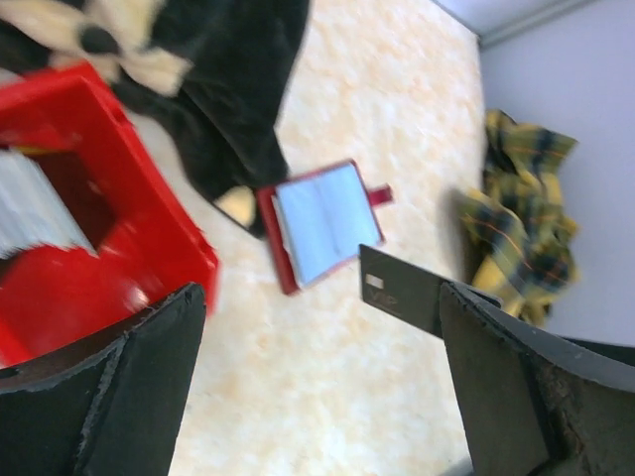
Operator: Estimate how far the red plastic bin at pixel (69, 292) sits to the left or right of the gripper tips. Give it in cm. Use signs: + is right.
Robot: -16.6
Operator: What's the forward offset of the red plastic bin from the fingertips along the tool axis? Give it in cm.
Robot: 7.2
